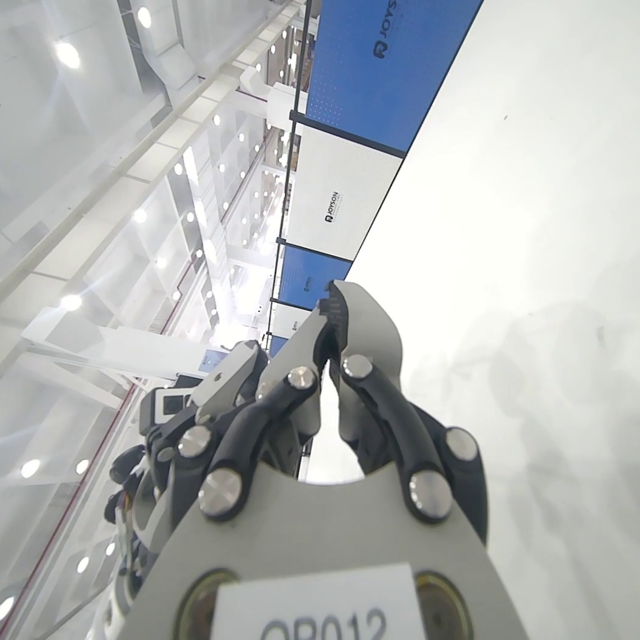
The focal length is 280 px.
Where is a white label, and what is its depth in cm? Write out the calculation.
Location: (372, 603)
Endpoints: (216, 601), (417, 601)
Size in the image = 417 - 216 = 201 px
Physical size: about 3.6 cm
Depth = focal length * physical size / size in the image = 280 * 3.6 / 201 = 5.0 cm
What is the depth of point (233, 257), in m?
6.82
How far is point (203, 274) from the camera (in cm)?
669.1
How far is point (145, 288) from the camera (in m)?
5.38
